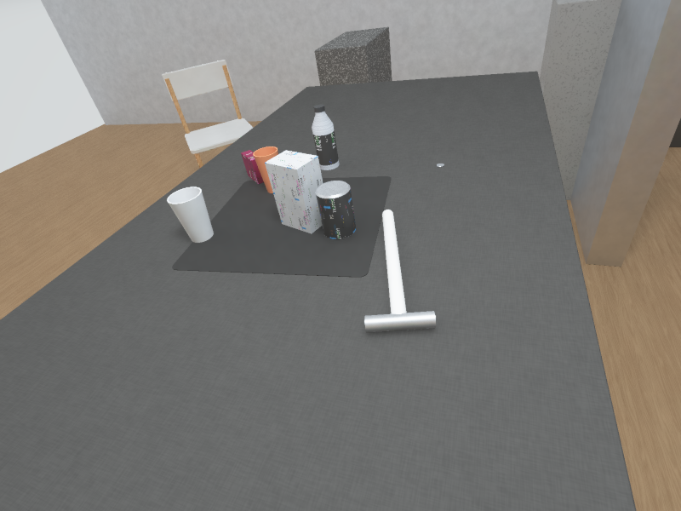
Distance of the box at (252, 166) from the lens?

108.7cm

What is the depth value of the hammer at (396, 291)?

64.2cm

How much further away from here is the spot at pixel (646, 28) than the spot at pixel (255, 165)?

19.9cm

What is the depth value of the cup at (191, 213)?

84.9cm

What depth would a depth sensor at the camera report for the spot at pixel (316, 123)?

105.4cm

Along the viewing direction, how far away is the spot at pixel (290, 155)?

82.9cm

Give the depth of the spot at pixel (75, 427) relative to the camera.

55.2cm

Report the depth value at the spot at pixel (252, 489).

44.9cm

